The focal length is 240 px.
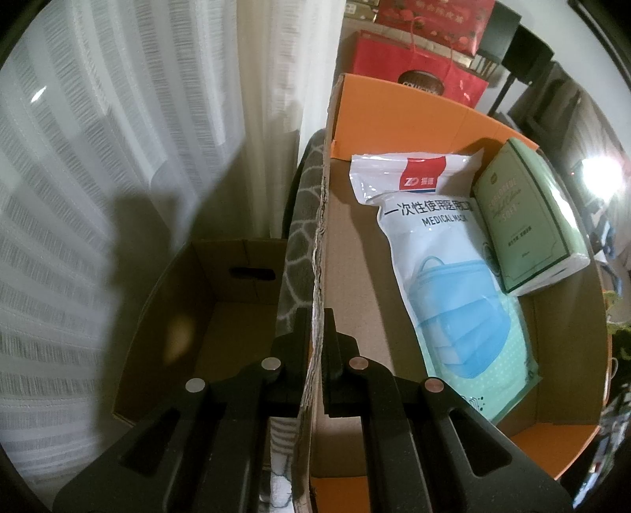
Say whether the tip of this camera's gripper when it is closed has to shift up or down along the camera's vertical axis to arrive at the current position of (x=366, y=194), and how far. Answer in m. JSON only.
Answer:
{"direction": "up", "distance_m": 0.093}

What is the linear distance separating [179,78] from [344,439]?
0.993ft

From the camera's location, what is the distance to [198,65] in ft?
0.468

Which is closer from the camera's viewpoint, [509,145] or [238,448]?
[238,448]

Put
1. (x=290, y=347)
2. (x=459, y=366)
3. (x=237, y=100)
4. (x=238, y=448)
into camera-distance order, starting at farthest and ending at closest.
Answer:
(x=237, y=100)
(x=459, y=366)
(x=290, y=347)
(x=238, y=448)

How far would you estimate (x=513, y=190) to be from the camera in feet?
0.563

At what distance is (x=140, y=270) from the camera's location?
244 millimetres

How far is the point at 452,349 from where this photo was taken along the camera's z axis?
148 millimetres

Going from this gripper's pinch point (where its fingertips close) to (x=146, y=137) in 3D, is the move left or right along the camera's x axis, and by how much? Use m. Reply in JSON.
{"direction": "left", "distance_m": 0.153}

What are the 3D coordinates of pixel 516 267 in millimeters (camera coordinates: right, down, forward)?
(186, 10, 165)

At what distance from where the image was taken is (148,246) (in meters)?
0.252

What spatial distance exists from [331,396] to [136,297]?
0.284 m

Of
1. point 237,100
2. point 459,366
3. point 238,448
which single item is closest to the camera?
point 238,448

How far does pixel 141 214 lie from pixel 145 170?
59mm

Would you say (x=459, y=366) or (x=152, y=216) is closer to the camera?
(x=459, y=366)

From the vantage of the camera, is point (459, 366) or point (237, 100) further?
point (237, 100)

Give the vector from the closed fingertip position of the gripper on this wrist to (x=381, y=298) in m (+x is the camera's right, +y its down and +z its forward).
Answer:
(0.051, -0.004, 0.043)

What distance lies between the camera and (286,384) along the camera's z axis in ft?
0.227

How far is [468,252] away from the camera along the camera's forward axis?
18.5cm

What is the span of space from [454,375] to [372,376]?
122 mm

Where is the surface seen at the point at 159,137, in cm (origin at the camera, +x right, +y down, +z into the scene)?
(-14.6, -11.4, 17.7)

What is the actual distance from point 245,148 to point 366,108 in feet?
0.481

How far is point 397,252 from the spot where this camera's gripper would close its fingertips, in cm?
9.3

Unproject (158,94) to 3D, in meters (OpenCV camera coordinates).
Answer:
(-0.135, -0.142, 0.144)

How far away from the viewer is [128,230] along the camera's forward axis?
0.701 feet

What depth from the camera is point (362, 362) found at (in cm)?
7.7

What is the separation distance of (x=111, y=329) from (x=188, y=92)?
0.266m
